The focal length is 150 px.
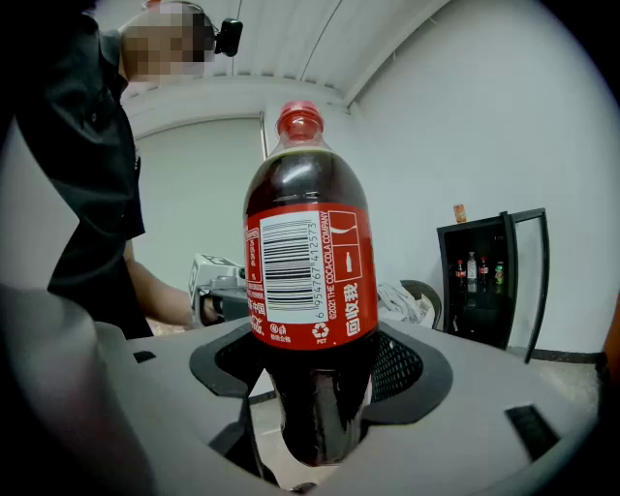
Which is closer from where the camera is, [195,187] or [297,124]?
[297,124]

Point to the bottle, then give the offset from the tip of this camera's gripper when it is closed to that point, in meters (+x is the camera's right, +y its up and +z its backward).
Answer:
(308,271), offset (0.005, 0.041, 0.038)

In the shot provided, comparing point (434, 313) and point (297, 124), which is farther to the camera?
point (434, 313)

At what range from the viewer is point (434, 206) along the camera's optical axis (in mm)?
915

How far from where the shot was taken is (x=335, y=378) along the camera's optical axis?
2.66 inches

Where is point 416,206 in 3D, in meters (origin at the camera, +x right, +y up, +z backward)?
(0.858, 0.322, -1.045)

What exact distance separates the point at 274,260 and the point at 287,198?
3.3 centimetres

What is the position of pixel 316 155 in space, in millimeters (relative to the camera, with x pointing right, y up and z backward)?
(2, 56, -82)

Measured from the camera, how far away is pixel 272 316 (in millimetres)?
70

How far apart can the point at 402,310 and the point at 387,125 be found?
63.66 inches

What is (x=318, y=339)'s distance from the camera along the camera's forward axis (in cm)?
6.6

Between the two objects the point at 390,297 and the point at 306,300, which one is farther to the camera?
the point at 390,297

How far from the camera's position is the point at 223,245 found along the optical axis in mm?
993

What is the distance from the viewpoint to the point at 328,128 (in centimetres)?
124.9

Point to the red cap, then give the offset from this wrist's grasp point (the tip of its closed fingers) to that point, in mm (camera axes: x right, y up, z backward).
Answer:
[300,118], offset (-2, 151, 15)

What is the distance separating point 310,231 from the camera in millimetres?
70

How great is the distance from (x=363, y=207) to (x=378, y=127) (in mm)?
1696

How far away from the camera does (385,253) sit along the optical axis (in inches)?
51.62
